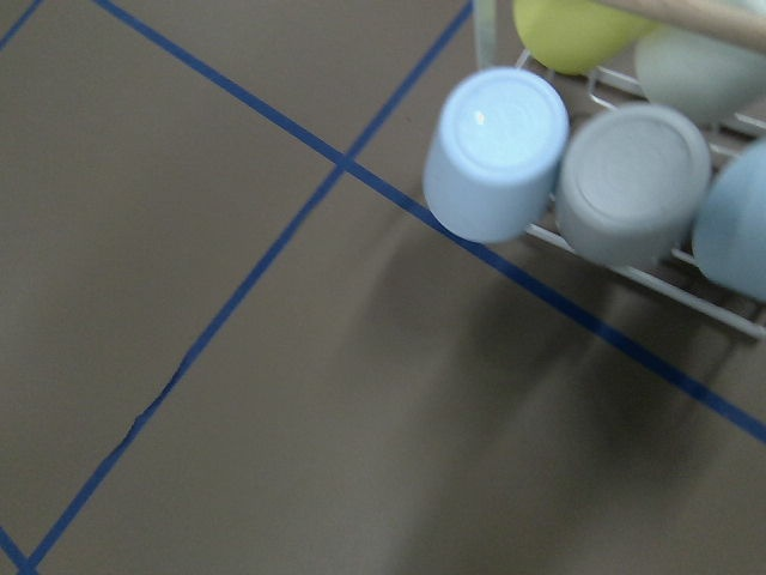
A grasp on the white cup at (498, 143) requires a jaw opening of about 2.3 in.
